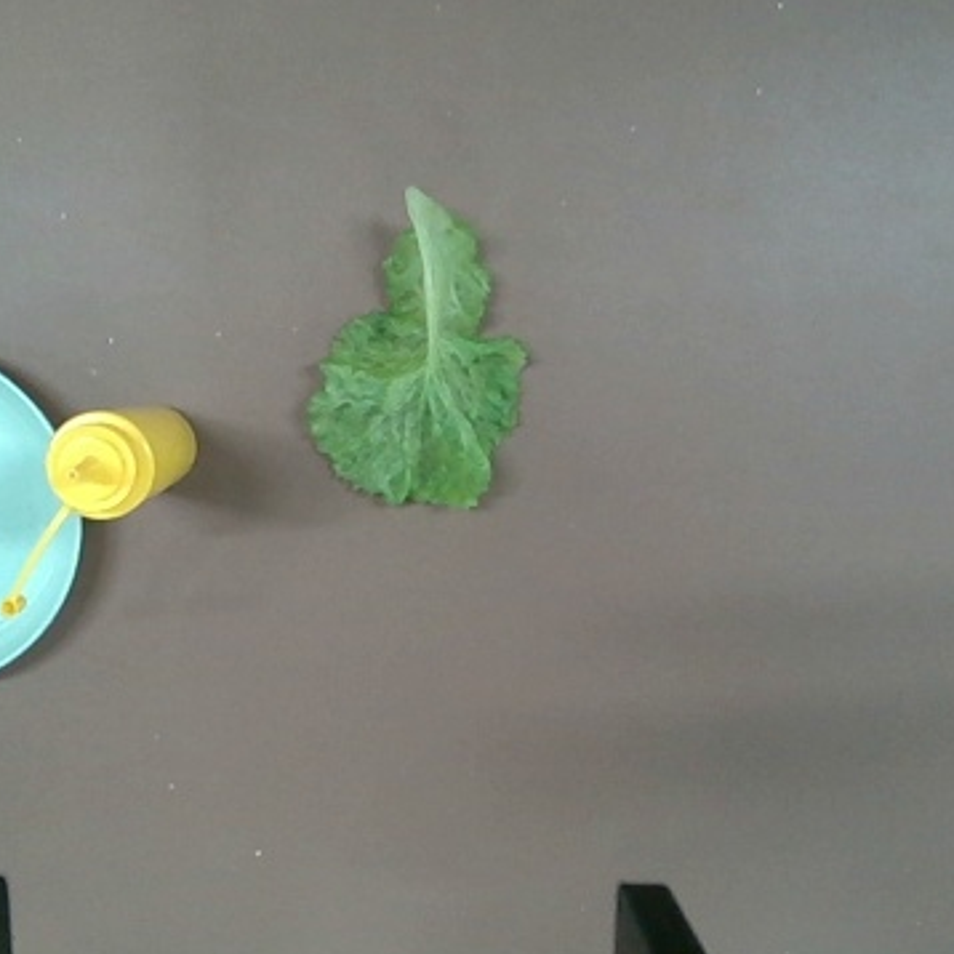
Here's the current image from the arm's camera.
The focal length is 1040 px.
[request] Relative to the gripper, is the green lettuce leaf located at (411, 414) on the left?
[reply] no
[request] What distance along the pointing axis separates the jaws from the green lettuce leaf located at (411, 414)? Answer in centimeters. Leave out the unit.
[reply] 42.7
